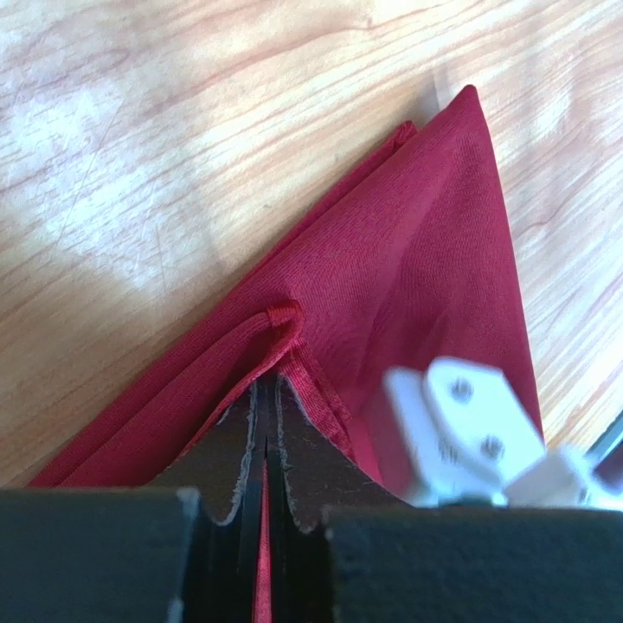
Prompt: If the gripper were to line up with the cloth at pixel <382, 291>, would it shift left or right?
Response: Right

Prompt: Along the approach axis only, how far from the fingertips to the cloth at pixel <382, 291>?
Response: 1.4 in

